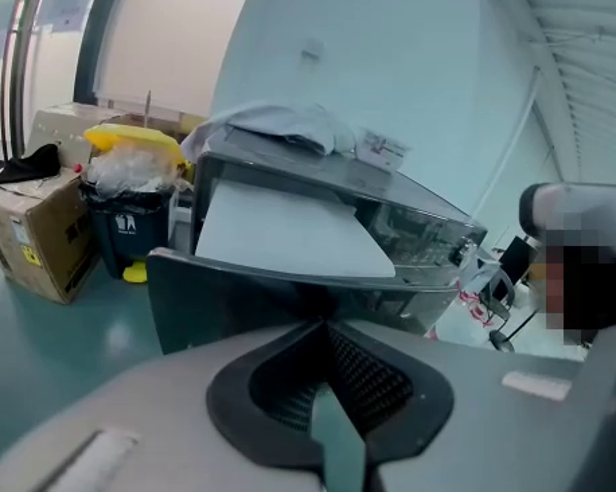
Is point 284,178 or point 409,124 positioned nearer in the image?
point 284,178

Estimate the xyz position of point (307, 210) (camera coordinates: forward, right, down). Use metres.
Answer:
(0.199, -0.001, -0.035)

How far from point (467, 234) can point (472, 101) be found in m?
1.41

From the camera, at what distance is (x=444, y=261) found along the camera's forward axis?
13.55 inches

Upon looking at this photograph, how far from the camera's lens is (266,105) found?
0.31 metres

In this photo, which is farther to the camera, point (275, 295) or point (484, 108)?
point (484, 108)

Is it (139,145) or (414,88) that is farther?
(414,88)

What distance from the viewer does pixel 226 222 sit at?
0.495 ft

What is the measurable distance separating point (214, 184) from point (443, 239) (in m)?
0.35

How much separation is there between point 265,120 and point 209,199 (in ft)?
0.68

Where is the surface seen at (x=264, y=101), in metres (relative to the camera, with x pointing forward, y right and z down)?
(0.320, -0.085, -0.267)

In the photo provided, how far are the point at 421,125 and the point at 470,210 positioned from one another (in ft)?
3.87

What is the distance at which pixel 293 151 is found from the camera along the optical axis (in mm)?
304

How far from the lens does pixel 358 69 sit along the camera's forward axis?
2.462ft

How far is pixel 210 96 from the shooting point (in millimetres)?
952

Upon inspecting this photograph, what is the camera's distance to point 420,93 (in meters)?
0.87

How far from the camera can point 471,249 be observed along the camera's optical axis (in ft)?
1.13
